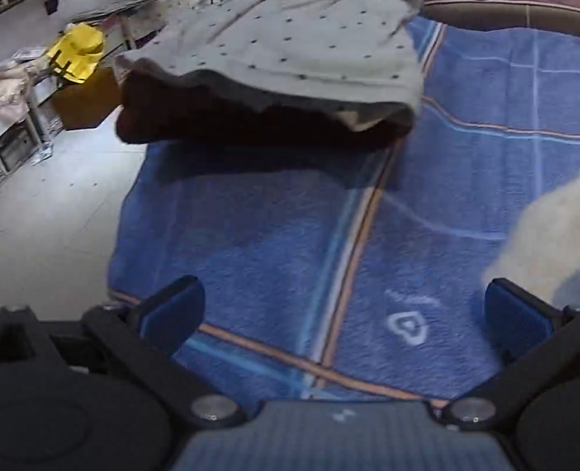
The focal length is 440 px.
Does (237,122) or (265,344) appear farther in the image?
(237,122)

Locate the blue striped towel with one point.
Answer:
(280, 232)

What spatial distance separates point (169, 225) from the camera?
356 millimetres

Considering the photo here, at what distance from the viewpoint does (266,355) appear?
0.267m

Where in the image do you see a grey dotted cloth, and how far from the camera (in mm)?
(303, 42), 307 mm

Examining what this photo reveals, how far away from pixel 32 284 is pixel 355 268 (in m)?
1.453

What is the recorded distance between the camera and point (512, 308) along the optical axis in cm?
10.7

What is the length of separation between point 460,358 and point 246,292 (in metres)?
0.145

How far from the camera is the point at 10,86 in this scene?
1.852m

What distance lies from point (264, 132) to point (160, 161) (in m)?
0.120

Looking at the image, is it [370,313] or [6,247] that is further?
[6,247]

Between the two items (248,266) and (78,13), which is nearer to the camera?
(248,266)

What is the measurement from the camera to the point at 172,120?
334 mm

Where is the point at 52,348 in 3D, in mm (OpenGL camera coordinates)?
(-48, -24, -78)

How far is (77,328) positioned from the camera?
92mm

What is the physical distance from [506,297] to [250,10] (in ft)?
1.073

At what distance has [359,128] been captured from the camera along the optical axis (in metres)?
0.293

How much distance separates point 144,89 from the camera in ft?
1.038

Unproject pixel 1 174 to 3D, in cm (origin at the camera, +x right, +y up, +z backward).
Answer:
(-154.1, 25.8, -195.8)
